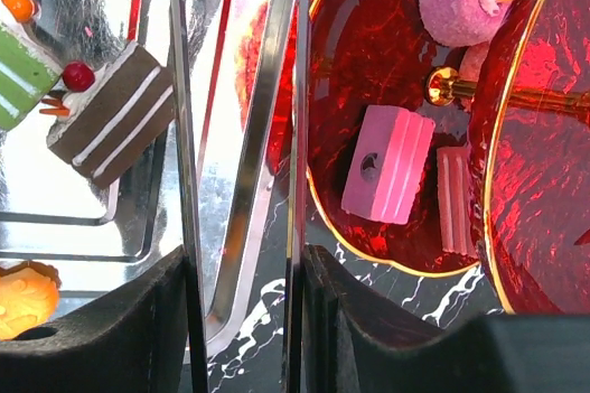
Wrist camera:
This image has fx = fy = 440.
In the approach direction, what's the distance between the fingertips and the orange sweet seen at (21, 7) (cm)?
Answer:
9.7
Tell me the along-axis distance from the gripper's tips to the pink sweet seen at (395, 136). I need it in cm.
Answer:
10.0
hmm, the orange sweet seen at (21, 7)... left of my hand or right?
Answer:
left
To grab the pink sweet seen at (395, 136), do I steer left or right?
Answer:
right
